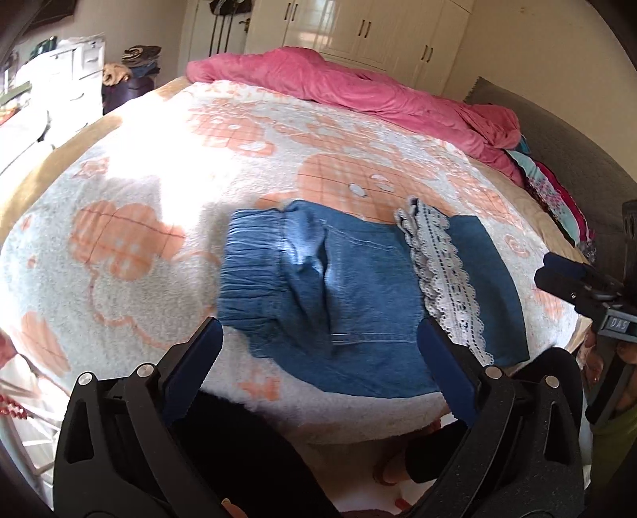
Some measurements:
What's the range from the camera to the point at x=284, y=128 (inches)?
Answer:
17.9 inches
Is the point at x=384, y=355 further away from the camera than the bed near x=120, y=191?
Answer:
Nope
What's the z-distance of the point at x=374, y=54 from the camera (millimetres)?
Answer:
2006 millimetres
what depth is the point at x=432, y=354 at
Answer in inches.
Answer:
3.5 inches
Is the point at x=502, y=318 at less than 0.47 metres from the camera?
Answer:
Yep
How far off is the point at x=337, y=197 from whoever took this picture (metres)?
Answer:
0.314 metres
